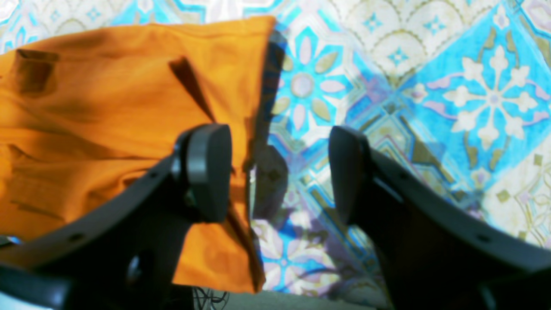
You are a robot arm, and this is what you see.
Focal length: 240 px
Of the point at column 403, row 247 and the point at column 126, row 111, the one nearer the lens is the point at column 403, row 247.
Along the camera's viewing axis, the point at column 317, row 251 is 17.7 centimeters out.
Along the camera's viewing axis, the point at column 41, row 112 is 17.4 centimeters out.
